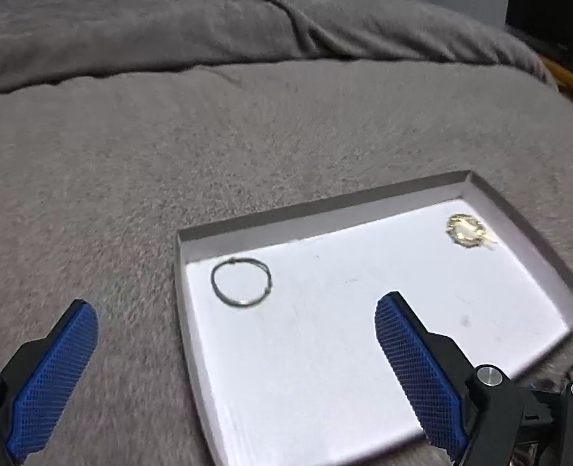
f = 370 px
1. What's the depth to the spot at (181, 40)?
23.1 inches.
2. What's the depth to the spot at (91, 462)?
6.6 inches.
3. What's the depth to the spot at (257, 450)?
7.4 inches.
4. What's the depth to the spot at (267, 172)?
15.2 inches.
